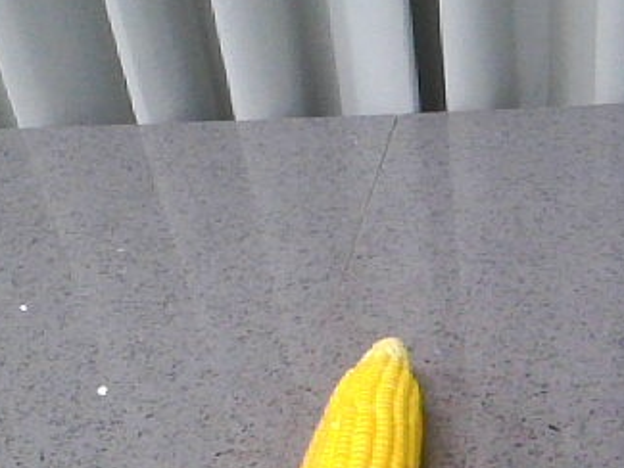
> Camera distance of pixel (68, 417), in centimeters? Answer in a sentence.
The distance from the camera to pixel (68, 417) is 48.1 cm.
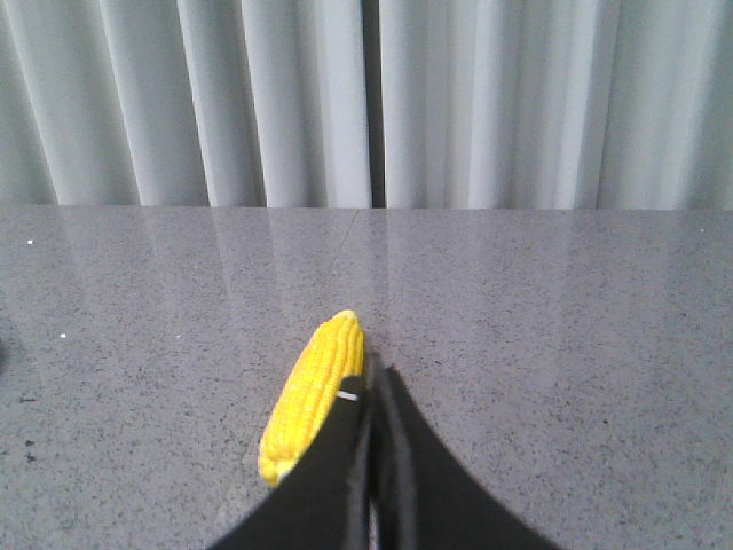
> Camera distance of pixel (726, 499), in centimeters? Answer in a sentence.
The distance from the camera to pixel (726, 499) is 32.1 cm.
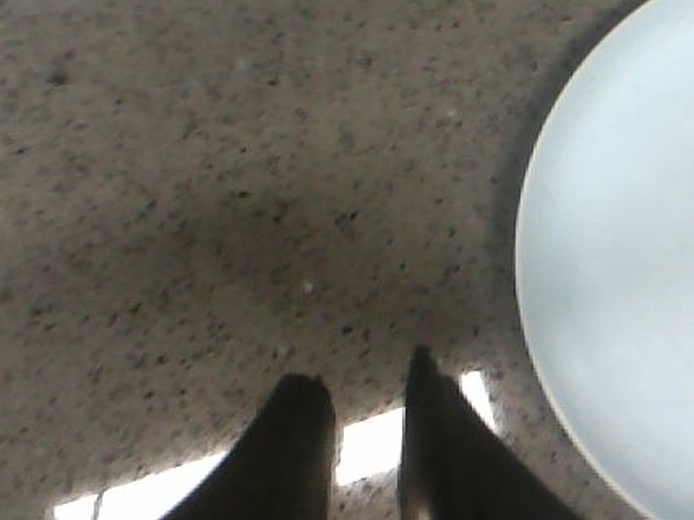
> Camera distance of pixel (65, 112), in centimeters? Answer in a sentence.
The distance from the camera to pixel (65, 112) is 23.7 cm.
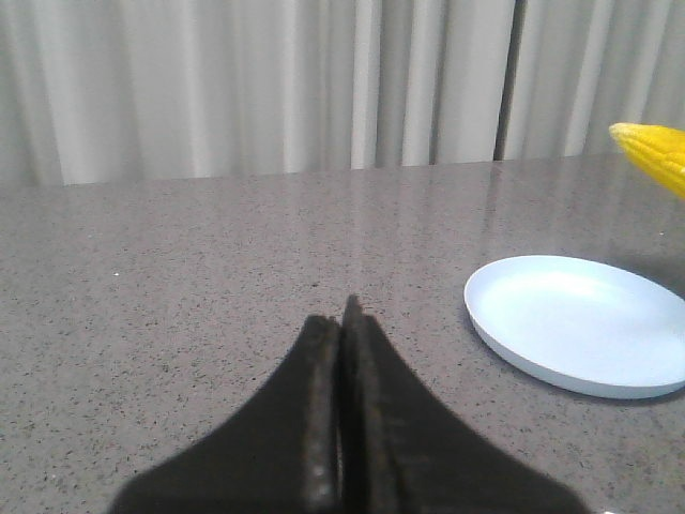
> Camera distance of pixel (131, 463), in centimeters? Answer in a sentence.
The distance from the camera to pixel (131, 463) is 30.5 cm.
